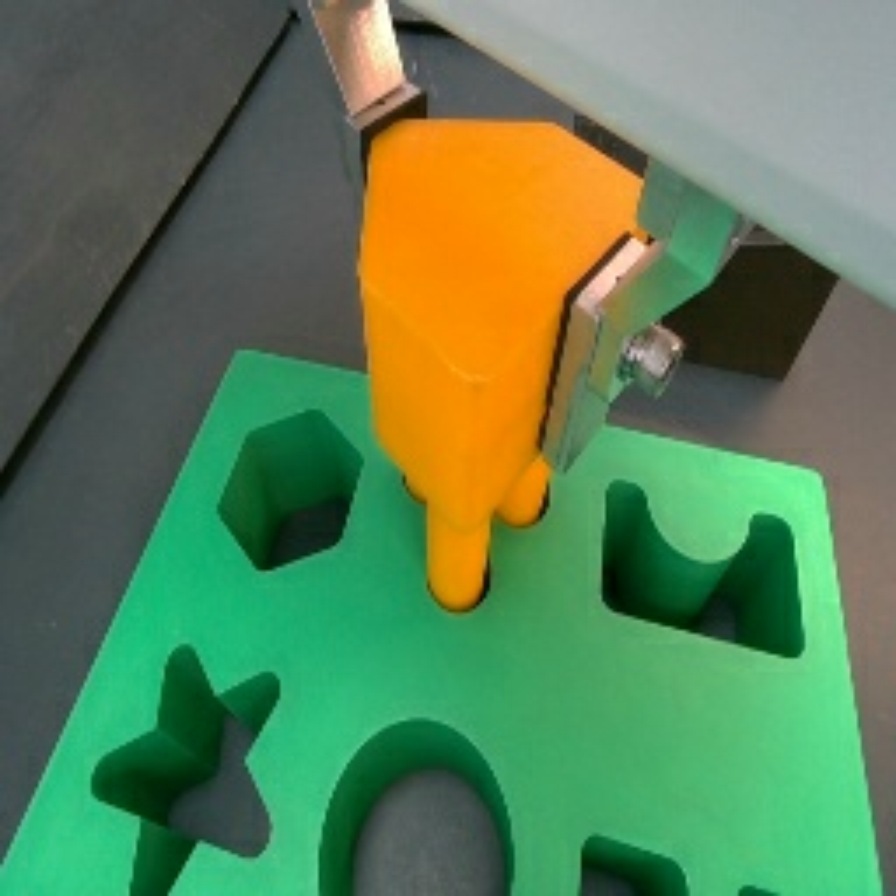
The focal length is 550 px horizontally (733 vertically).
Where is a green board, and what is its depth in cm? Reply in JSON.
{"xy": [652, 687], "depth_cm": 16.1}
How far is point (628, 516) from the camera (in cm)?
20.2
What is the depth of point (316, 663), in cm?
17.0
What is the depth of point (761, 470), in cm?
19.2
